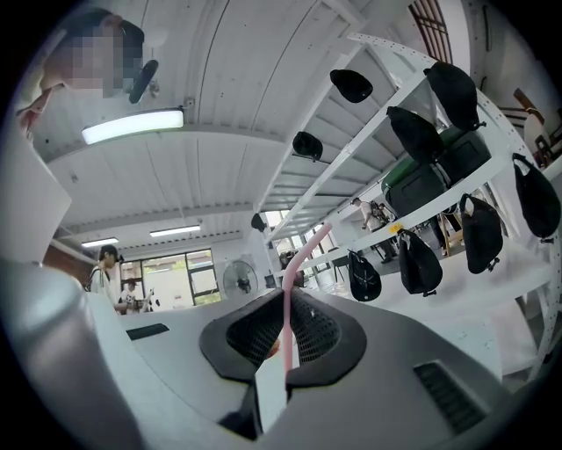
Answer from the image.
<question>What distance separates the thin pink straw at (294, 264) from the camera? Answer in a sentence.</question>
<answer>The thin pink straw at (294, 264) sits 0.11 meters from the camera.</answer>
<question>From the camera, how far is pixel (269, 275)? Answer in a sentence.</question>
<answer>Pixel (269, 275) is at a depth of 4.46 meters.</answer>
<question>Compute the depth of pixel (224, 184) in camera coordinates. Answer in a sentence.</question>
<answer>The camera sees pixel (224, 184) at a depth of 2.43 meters.</answer>
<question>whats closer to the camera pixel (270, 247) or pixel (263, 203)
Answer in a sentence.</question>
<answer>Looking at pixel (270, 247) and pixel (263, 203), the camera sits closer to pixel (263, 203).</answer>
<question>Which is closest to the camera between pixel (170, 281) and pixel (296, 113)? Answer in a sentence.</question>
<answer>Between pixel (170, 281) and pixel (296, 113), the one closer to the camera is pixel (296, 113).</answer>
